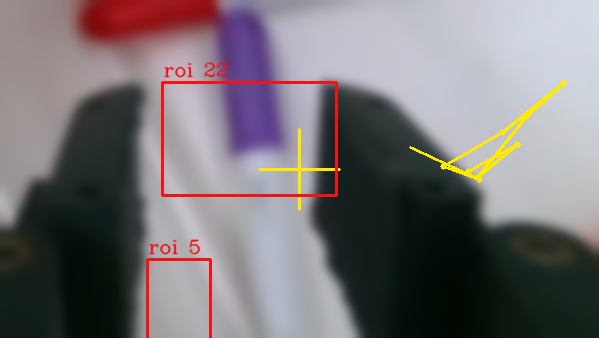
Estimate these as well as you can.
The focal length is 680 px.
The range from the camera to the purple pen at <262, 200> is 21 centimetres.
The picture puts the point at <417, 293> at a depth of 8 centimetres.
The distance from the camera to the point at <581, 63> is 22 centimetres.
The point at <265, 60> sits 21 centimetres from the camera.
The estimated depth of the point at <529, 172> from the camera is 22 centimetres.
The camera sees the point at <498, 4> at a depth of 22 centimetres.
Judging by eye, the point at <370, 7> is 22 centimetres from the camera.
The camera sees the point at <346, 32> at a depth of 22 centimetres.
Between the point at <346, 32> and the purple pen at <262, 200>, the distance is 6 centimetres.
